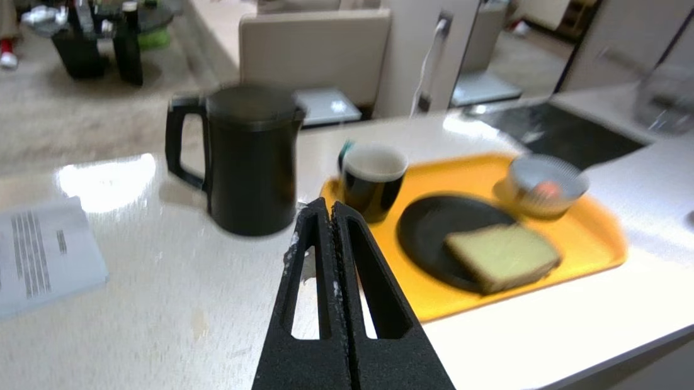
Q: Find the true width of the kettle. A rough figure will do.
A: I'd estimate 18 cm.
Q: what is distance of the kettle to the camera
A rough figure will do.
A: 52 cm from the camera.
